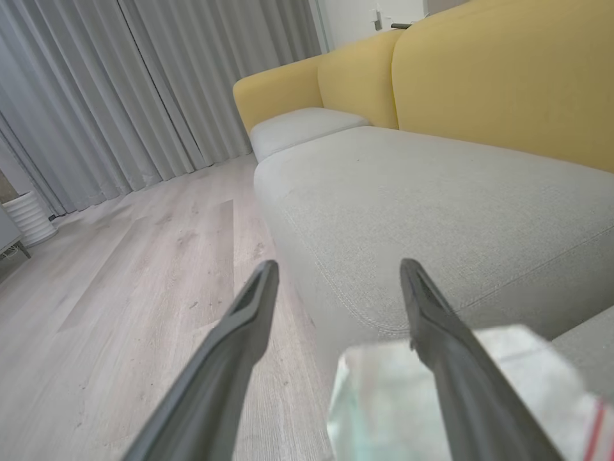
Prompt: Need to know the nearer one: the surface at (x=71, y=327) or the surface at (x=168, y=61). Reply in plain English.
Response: That would be the surface at (x=71, y=327).

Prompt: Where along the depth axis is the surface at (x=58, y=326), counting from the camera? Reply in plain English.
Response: Its depth is about 4.3 feet.

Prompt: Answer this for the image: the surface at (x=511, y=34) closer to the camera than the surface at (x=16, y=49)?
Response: Yes

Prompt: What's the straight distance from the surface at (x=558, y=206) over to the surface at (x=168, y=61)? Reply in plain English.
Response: Close to 10.6 feet.

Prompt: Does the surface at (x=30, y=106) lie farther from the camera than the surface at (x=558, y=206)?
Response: Yes

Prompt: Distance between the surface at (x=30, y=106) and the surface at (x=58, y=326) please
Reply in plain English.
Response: It comes to 8.0 feet.

